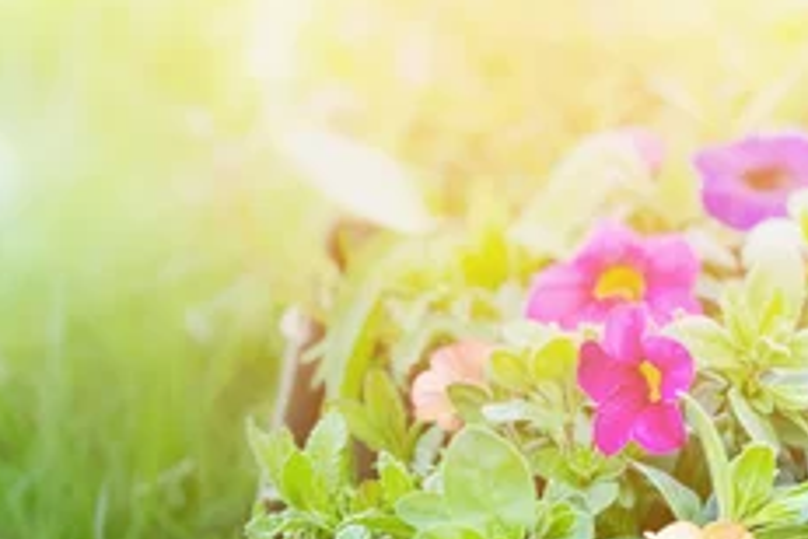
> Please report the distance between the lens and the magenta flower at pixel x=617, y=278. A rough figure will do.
0.87m
